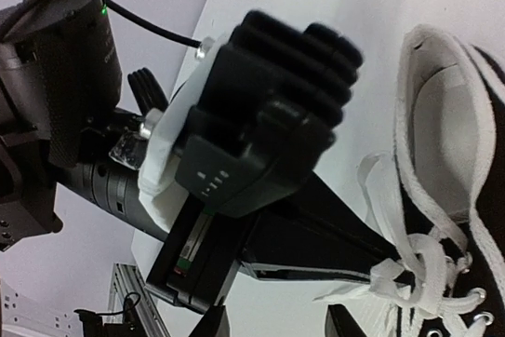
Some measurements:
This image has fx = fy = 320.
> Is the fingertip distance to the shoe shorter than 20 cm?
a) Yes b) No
a
